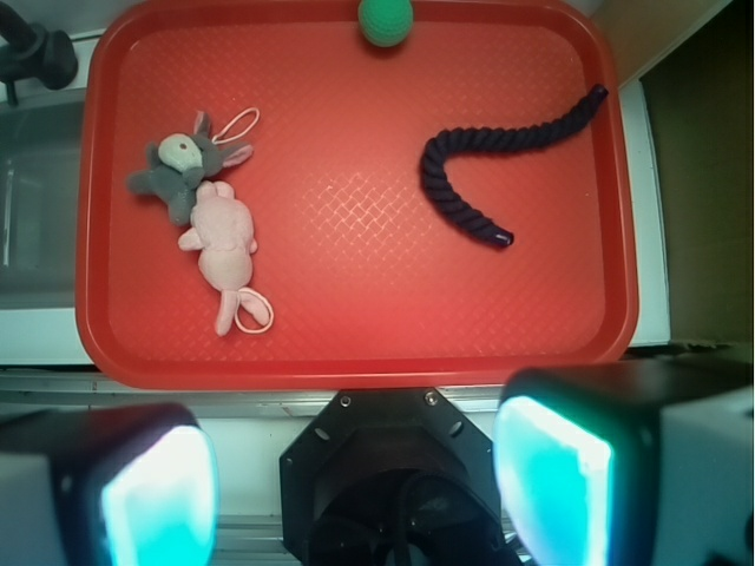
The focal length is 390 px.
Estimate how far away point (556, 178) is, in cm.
29.0
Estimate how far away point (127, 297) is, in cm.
27.8
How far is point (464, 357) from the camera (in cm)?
28.0
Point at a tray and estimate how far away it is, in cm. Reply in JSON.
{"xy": [354, 342], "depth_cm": 28.0}
